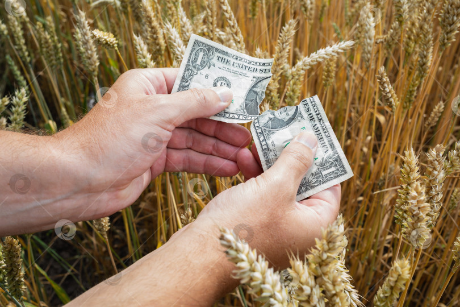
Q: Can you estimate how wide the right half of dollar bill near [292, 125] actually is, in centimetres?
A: 6.3 centimetres
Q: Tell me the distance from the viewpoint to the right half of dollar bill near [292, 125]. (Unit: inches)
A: 14.0 inches
